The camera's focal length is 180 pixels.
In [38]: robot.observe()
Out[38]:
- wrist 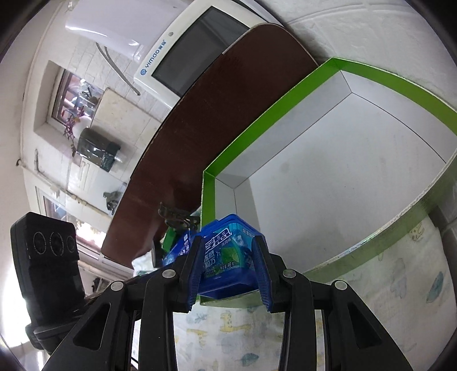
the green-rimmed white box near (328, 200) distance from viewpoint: 0.164 m
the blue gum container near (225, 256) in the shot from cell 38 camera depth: 0.109 m
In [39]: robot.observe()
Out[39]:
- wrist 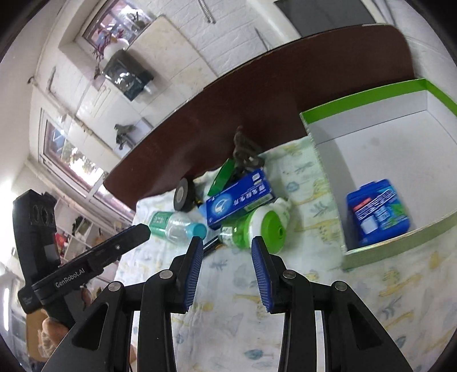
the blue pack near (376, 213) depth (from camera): 0.106 m
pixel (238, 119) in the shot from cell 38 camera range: 0.233 m
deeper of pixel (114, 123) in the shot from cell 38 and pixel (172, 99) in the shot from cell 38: pixel (114, 123) in the shot from cell 38
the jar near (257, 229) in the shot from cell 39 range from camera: 0.173 m
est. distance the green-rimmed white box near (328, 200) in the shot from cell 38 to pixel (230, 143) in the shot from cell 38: 0.155 m
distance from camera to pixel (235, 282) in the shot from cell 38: 0.100 m
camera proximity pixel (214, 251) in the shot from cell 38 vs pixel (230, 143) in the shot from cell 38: pixel (214, 251) in the shot from cell 38
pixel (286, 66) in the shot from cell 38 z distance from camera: 0.177 m
